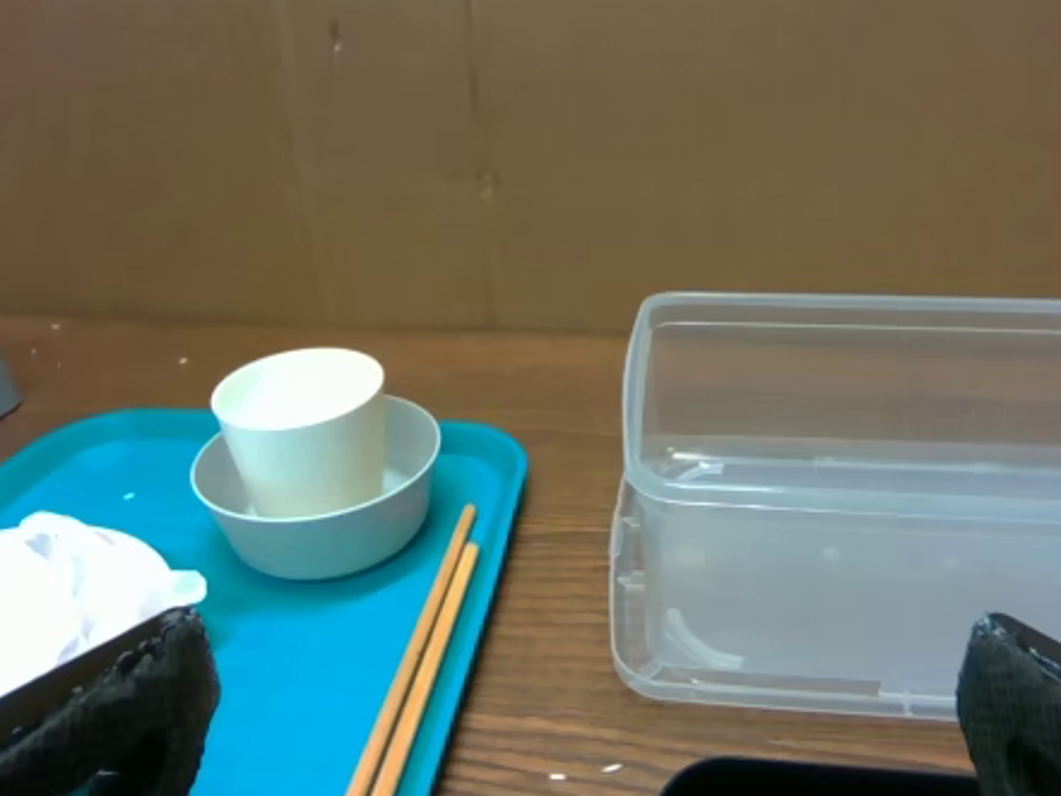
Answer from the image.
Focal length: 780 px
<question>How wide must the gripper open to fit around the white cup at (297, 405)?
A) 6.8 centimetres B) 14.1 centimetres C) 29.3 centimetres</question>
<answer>A) 6.8 centimetres</answer>
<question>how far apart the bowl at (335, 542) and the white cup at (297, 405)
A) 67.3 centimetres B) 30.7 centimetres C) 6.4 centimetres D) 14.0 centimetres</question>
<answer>C) 6.4 centimetres</answer>
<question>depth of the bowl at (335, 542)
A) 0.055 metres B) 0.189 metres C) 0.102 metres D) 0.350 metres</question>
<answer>D) 0.350 metres</answer>
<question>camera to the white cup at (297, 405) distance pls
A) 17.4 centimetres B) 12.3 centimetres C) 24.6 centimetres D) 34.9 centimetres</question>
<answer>D) 34.9 centimetres</answer>
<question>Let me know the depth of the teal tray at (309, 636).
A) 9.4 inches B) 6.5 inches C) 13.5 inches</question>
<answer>C) 13.5 inches</answer>
